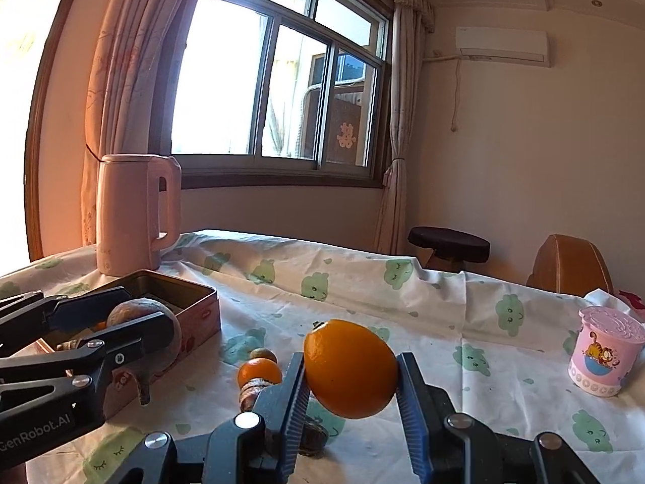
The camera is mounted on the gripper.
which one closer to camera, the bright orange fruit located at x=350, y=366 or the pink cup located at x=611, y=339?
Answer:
bright orange fruit
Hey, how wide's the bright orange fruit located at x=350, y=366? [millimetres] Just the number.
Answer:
38
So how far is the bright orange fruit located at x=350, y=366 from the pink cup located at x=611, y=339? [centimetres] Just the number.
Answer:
32.2
